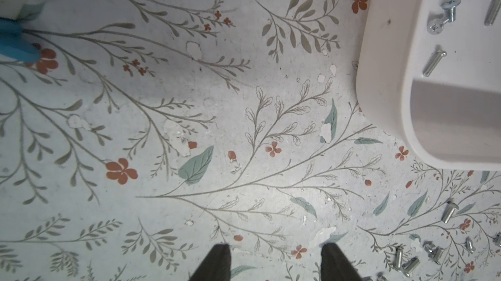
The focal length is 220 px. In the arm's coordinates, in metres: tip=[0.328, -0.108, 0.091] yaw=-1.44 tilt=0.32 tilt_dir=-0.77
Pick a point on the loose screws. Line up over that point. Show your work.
Loose screws: pixel (409, 264)
Going straight down, the gripper lands at: (254, 167)
Offset right in the image ≈ 0.175 m
Offset up in the image ≈ -0.133 m
Image right, in the arm's axes = (cos(yaw), sin(yaw)) = (cos(-1.44), sin(-1.44)) = (0.130, -0.991)
Image up, in the arm's axes = (-sin(yaw), cos(yaw)) = (0.991, 0.130)
Move = offset right × image right + offset up × image up = 0.175 × (0.130, -0.991) + (-0.133) × (0.991, 0.130) = (-0.109, -0.191) m
Target = tip + move = (0.328, -0.108) + (-0.109, -0.191) = (0.219, -0.299) m
Distance to move = √((-0.109)² + (-0.191)²) = 0.220 m
Lined up already (within 0.02 m)? 0.220 ≥ 0.02, so no
